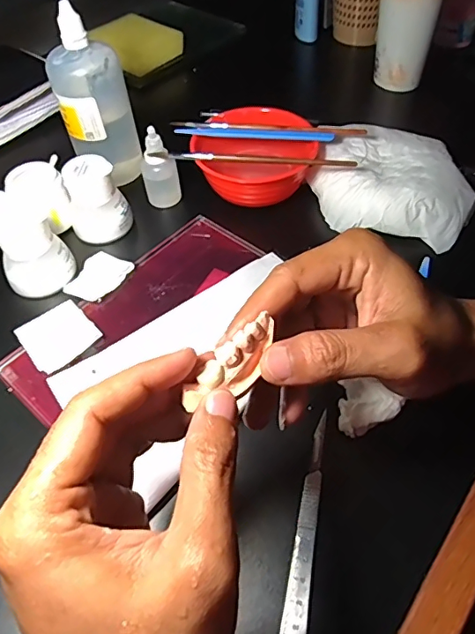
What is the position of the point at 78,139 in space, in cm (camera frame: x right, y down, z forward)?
(-13.9, -15.7, 43.5)

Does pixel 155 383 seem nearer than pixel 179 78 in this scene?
Yes

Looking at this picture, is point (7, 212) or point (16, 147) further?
point (16, 147)

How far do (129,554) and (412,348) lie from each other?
0.133 metres

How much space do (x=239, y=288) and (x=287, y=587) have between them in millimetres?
196

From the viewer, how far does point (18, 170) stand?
0.410 meters

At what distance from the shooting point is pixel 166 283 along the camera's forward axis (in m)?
0.389

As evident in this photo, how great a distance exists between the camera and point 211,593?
168 mm

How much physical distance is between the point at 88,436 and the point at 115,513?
0.047m

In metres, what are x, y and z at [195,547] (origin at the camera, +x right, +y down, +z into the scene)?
(-0.013, 0.073, 0.172)

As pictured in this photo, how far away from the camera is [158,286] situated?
0.388 meters

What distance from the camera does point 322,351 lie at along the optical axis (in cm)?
21.5

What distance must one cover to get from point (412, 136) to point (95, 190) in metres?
0.288

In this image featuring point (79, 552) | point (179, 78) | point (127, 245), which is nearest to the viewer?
point (79, 552)

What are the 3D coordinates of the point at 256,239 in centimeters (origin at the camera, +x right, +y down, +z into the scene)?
(1.9, -7.5, 46.7)

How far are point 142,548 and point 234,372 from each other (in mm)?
72

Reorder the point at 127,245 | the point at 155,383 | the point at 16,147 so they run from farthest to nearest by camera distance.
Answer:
1. the point at 16,147
2. the point at 127,245
3. the point at 155,383

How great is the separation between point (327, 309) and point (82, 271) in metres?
0.224

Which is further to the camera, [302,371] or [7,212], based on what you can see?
[7,212]

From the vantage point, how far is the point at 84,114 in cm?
41.3

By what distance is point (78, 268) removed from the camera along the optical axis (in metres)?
0.410

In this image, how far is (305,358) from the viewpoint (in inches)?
8.51

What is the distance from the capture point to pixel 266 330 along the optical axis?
8.82 inches
